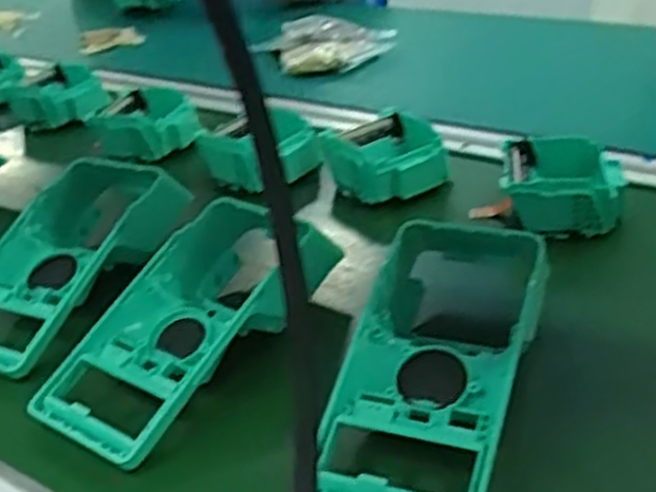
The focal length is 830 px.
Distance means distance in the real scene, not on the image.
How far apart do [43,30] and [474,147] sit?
69.5 centimetres

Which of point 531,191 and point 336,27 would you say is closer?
point 531,191

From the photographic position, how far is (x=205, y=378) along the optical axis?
42.6cm

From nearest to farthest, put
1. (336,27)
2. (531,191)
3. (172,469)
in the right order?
(172,469) < (531,191) < (336,27)

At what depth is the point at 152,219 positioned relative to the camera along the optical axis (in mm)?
552

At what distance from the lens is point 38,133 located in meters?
0.80

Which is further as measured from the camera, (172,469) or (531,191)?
(531,191)

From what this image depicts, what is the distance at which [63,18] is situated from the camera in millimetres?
1123

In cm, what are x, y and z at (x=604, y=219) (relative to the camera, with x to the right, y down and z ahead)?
(17.5, -1.7, 52.5)

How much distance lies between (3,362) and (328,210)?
245 millimetres

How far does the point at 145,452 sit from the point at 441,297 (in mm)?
192

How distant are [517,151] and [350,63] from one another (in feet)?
0.96

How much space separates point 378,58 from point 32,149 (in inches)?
13.76

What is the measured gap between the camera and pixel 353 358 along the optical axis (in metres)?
0.41

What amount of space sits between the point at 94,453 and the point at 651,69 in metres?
0.71

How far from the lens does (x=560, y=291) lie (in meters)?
0.50

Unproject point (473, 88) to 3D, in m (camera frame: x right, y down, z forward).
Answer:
(0.151, -0.164, 0.862)

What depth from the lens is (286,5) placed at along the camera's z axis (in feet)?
3.46

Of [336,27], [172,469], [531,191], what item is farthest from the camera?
[336,27]

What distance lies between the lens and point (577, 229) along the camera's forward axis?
1.743 feet

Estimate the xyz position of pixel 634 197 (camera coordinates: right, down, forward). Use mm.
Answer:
(204, -32, 554)

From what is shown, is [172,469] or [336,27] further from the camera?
[336,27]

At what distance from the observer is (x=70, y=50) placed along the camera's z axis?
1.01 metres
